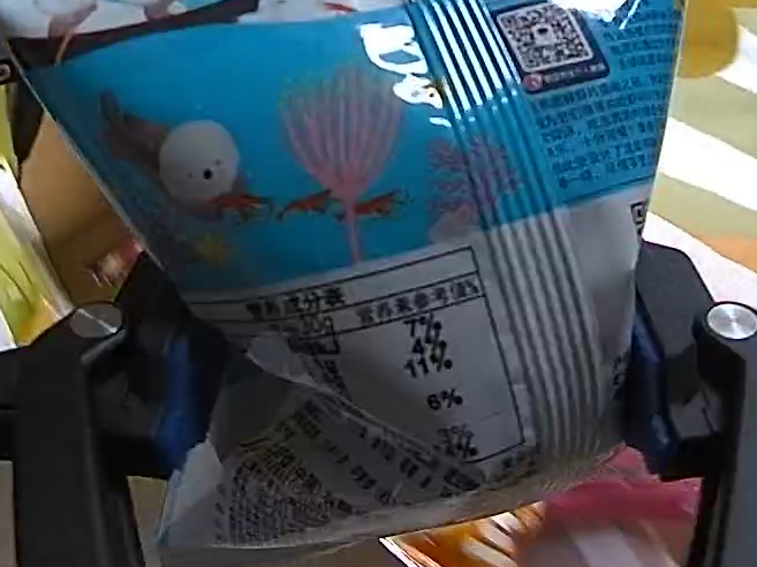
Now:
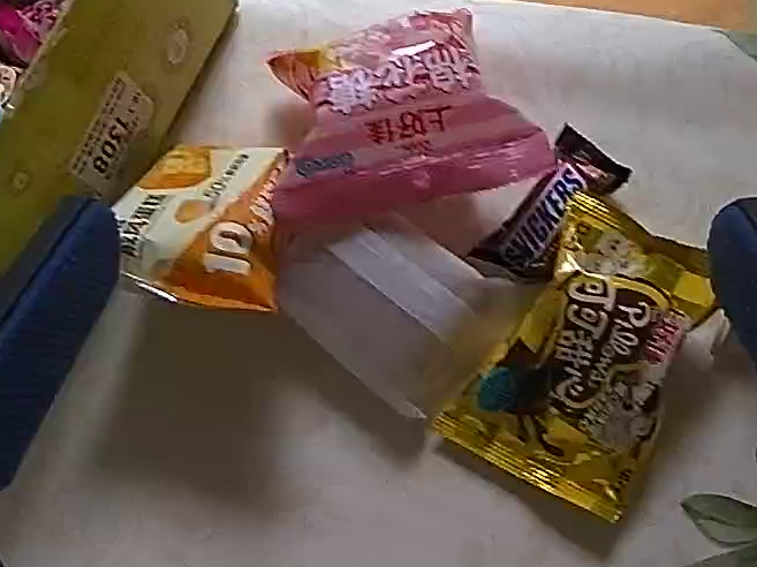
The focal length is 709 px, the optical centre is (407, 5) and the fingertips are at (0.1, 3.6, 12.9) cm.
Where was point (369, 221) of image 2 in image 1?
[618, 522]
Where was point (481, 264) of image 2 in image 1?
out of view
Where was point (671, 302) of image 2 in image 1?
out of view
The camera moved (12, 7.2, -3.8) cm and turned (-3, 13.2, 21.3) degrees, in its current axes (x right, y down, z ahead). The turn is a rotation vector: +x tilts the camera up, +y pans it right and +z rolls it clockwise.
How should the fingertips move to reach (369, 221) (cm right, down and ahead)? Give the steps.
Same point in image 1: (618, 522)
Lens distortion: too large to triangulate
Depth by eye ≈ 29.6 cm
Right of the camera ≈ -1.7 cm
Down from the camera ≈ 9.4 cm
Offset = (right, down, depth) - fingertips = (-1.7, 9.4, 29.6) - (0.1, 3.6, 12.9) = (-1.8, 5.8, 16.7) cm
Between the fingers? no
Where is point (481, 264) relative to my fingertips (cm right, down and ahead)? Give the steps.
Same point in image 1: out of view, so can't triangulate
Depth by eye ≈ 29.4 cm
Right of the camera ≈ 3.2 cm
Down from the camera ≈ 11.3 cm
Offset = (right, down, depth) - fingertips = (3.2, 11.3, 29.4) - (0.1, 3.6, 12.9) = (3.1, 7.7, 16.5) cm
Between the fingers? no
